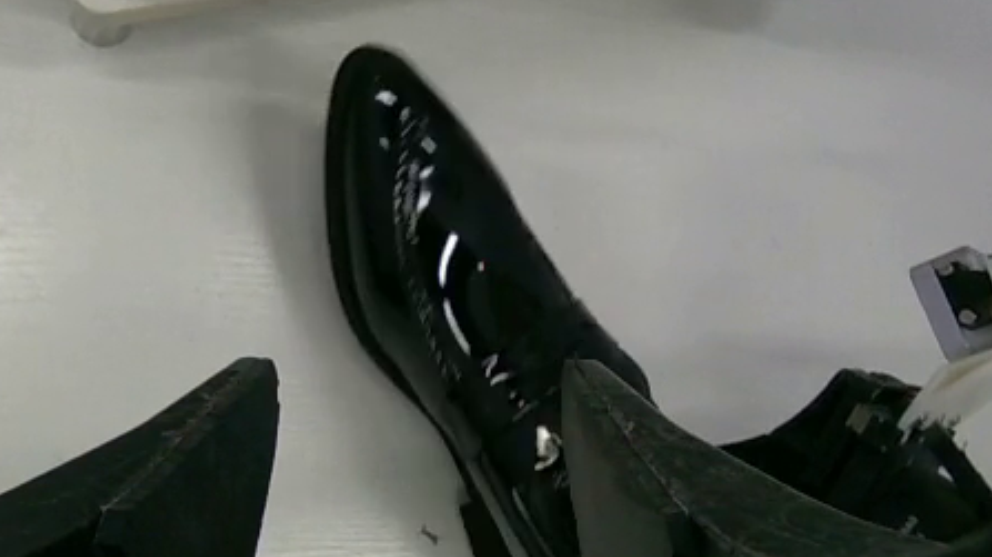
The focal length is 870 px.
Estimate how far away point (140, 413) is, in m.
0.381
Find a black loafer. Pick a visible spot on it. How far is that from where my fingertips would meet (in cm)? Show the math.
Where the fingertips would meet: at (418, 377), depth ≈ 14.9 cm
Black loafer: at (458, 302), depth ≈ 35.7 cm
Ahead = object depth - fingertip depth = 35.7 - 14.9 = 20.8 cm
Right of the fingertips ≈ 0.8 cm
Down from the fingertips ≈ -0.8 cm
Total distance = √(ahead² + right² + down²) = √(20.8² + 0.8² + (-0.8)²) = 20.8 cm
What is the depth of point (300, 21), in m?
0.429
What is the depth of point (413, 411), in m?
0.439
